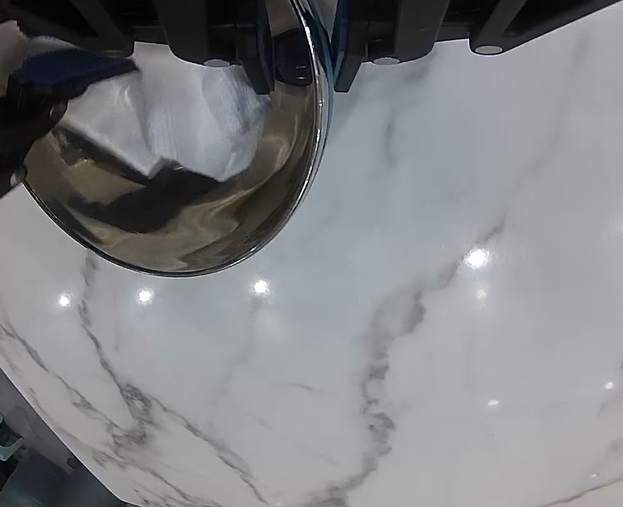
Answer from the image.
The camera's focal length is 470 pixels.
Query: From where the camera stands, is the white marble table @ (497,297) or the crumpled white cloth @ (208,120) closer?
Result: The crumpled white cloth
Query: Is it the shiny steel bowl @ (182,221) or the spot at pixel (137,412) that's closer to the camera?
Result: The shiny steel bowl @ (182,221)
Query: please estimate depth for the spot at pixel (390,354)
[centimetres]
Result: 26.4 centimeters
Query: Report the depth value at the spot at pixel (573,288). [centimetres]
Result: 21.1 centimeters
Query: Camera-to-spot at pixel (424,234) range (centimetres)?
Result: 21.6 centimeters
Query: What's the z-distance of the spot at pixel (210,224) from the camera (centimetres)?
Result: 17.7 centimeters
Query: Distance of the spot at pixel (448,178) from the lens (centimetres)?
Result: 19.8 centimeters
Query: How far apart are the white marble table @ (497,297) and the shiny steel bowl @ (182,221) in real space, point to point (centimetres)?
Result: 15.6 centimeters
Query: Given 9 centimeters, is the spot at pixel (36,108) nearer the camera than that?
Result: No
